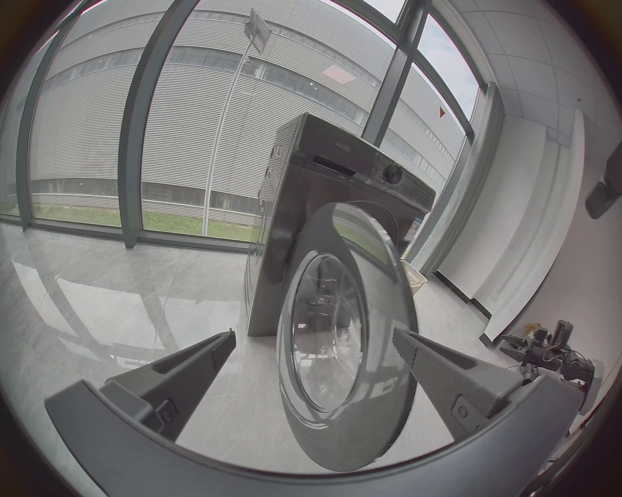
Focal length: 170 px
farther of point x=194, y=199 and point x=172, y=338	point x=194, y=199
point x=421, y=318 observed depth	121.8 centimetres
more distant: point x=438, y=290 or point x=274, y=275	point x=438, y=290
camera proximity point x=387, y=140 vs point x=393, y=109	point x=393, y=109
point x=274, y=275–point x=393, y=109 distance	131.6 centimetres
